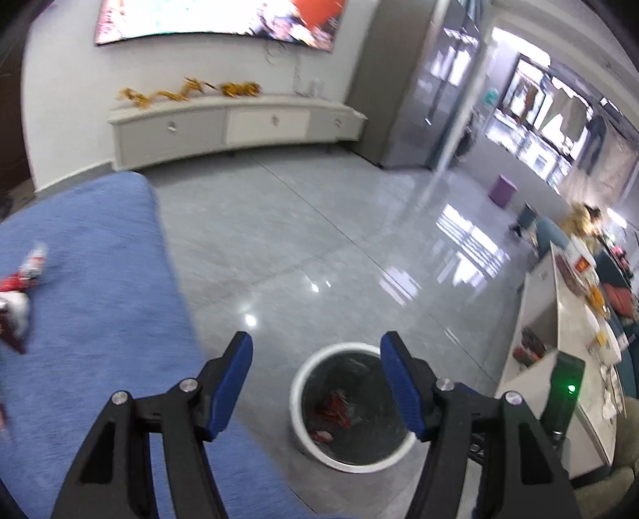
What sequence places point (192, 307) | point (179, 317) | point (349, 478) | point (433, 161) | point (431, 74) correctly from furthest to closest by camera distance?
point (433, 161)
point (431, 74)
point (192, 307)
point (349, 478)
point (179, 317)

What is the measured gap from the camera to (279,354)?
0.683 meters

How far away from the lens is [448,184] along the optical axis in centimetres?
241.1

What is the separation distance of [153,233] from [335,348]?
36.2 cm

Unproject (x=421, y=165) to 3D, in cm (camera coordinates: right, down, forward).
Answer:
(107.4, -100.5, 238.3)

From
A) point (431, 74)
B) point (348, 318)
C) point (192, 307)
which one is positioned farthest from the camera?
point (431, 74)

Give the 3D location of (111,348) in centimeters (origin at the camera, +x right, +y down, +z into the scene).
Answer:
(-18.6, 7.8, 15.7)

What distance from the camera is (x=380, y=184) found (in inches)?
69.02

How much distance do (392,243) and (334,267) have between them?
40.9 cm

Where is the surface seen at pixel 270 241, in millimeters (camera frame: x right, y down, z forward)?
(-200, -74, 1012)

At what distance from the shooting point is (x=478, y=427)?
0.060m

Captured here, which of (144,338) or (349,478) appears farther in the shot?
(349,478)

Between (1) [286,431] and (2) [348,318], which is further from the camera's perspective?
(2) [348,318]

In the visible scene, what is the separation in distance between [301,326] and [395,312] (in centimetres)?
37.9

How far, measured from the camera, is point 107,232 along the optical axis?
9.49 inches

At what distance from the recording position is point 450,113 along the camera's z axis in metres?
2.009

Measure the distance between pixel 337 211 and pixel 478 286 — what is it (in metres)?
0.908

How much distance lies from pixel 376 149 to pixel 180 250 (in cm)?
171.6

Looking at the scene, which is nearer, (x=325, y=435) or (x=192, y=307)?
(x=325, y=435)

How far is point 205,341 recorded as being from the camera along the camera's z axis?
64.3 centimetres

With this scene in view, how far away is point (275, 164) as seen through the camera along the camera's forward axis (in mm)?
1551

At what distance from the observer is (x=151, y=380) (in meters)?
0.154

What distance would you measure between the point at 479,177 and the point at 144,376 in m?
4.257
